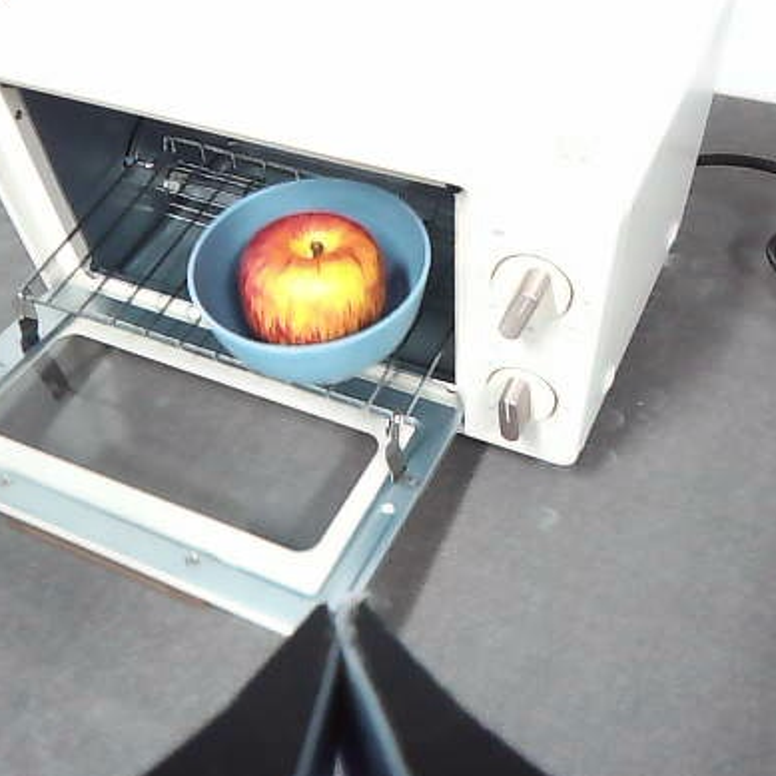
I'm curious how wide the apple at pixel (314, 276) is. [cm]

approx. 7.2 centimeters

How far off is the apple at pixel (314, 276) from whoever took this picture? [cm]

approx. 42.2 centimeters

